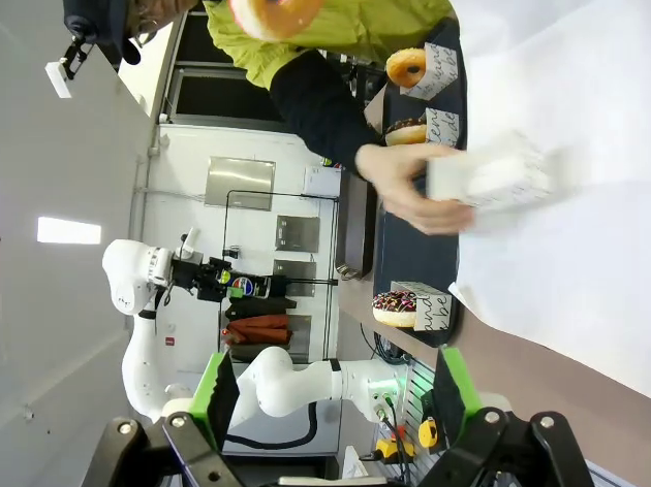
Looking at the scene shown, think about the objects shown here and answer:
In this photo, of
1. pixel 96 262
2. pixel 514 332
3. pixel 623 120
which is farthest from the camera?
pixel 96 262

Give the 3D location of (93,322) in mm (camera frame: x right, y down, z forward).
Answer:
(-2002, 671, 2745)

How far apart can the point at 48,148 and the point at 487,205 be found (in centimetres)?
261.4

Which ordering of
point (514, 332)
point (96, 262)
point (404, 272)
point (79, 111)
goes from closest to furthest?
point (514, 332) < point (404, 272) < point (79, 111) < point (96, 262)

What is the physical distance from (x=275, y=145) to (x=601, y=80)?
418.7cm

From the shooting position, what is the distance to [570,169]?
0.280 m

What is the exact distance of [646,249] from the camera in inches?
7.78

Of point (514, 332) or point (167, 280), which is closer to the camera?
point (514, 332)

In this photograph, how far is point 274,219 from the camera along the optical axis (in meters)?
4.179

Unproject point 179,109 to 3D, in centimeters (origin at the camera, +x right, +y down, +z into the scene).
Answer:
(-175.4, -161.4, 406.9)

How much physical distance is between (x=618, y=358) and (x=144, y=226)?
4398mm

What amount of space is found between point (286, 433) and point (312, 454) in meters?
0.503

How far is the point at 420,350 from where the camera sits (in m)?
0.592

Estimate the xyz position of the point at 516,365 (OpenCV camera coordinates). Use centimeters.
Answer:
(21.0, 13.4, 36.0)

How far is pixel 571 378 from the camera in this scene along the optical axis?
0.910 feet

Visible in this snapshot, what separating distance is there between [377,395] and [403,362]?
0.118 m

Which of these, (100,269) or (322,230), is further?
(322,230)

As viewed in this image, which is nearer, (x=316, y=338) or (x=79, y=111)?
(x=79, y=111)

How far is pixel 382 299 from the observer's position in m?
0.565

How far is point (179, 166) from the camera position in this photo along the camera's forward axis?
13.172 ft

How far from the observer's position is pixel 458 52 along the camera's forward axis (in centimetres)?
50.5

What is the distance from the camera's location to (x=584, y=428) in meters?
0.247

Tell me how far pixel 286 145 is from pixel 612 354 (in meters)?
4.268
